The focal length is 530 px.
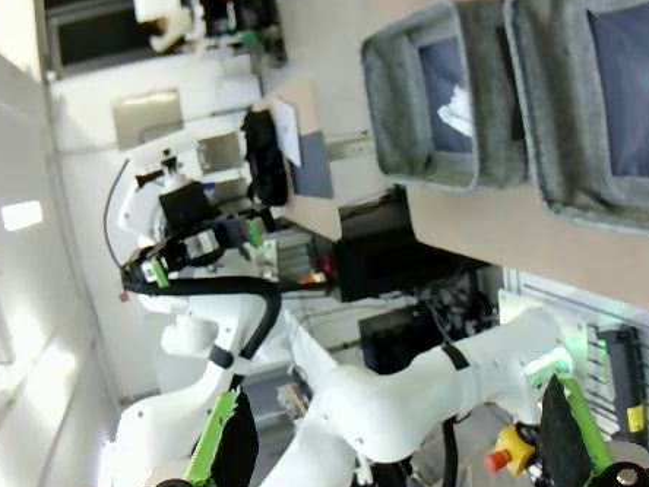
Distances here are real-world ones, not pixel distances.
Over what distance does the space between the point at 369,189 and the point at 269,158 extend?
1.061 metres

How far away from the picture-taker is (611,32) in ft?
1.364

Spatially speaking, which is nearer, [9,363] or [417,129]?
[417,129]

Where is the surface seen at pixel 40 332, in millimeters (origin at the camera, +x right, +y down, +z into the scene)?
(-2150, 654, 3618)

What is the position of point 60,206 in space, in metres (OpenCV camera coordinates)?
(-2.790, -0.397, 5.197)

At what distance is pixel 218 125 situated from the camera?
19.756 ft

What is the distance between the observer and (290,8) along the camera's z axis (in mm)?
4402

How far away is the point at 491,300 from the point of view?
2.365 metres

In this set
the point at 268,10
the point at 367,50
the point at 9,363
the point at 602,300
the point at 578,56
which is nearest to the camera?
the point at 578,56

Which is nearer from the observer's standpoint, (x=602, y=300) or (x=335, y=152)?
(x=602, y=300)

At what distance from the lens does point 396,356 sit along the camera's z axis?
2.956 metres

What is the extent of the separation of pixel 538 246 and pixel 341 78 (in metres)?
3.201

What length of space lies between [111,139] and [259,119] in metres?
3.950

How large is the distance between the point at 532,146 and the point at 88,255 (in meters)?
6.004

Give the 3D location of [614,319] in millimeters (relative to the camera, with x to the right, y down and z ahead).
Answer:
(420, 109, 694)

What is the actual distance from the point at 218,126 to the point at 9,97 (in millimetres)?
2562

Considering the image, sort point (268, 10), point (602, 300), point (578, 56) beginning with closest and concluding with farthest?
point (578, 56), point (602, 300), point (268, 10)

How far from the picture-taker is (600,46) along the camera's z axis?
43.5 cm

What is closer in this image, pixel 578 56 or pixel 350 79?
pixel 578 56

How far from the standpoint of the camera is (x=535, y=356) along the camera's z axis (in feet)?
2.597

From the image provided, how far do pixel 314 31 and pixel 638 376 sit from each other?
3.765 metres

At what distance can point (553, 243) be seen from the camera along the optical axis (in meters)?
0.590

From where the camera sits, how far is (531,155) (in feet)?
1.560
